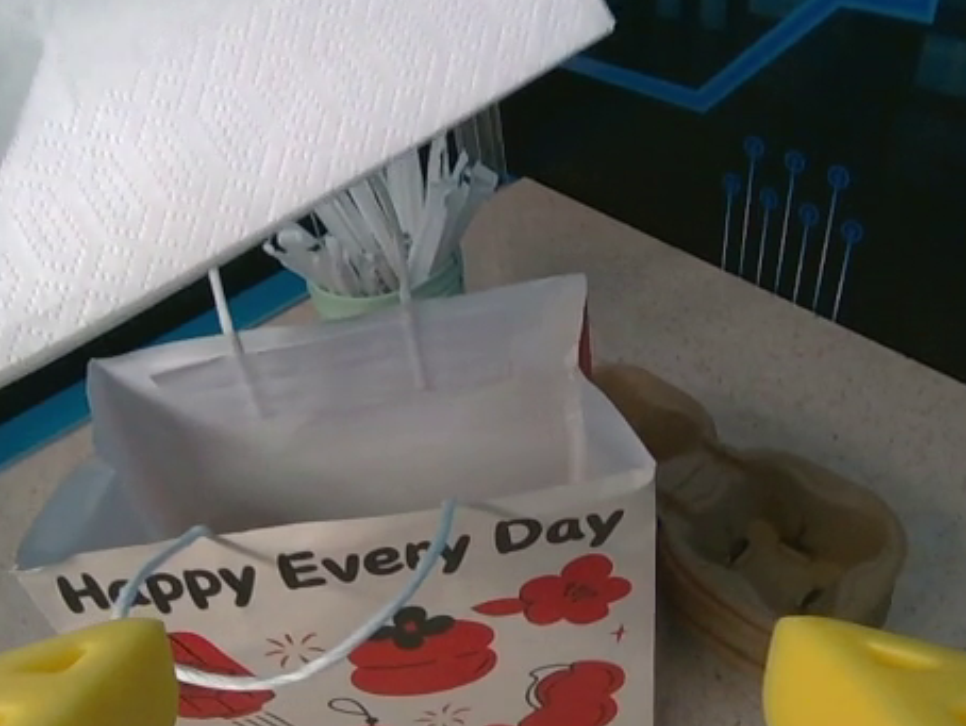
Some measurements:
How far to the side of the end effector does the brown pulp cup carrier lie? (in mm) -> 172 mm to the right
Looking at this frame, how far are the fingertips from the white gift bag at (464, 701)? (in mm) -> ~260 mm
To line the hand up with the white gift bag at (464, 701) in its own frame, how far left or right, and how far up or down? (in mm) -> 1 mm to the right, 200 mm down
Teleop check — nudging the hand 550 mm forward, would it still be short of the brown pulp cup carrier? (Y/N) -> N
